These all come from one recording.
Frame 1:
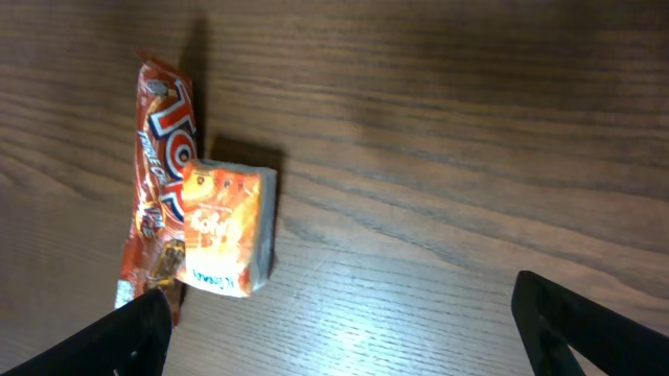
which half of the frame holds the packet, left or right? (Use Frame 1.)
Left.
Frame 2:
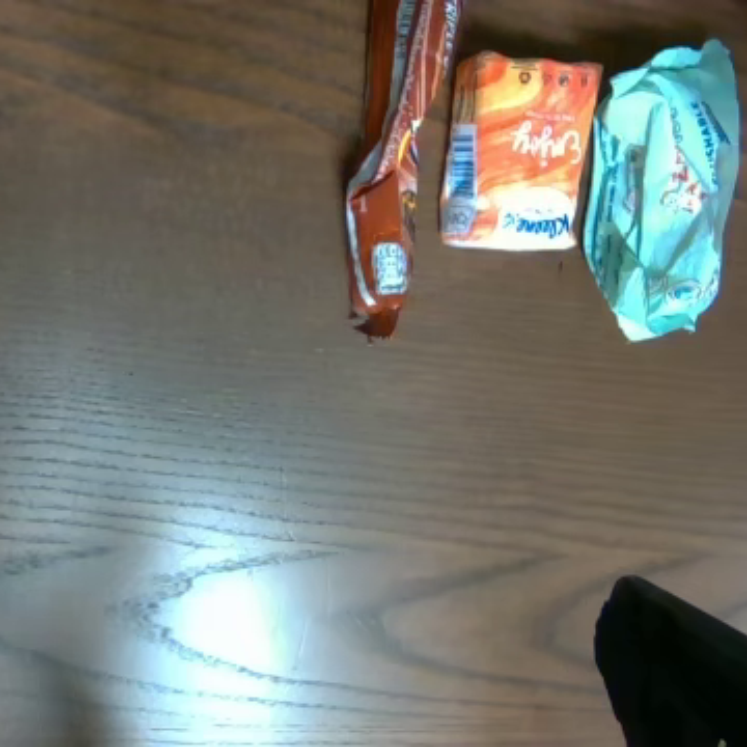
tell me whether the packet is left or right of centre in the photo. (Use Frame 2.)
Right.
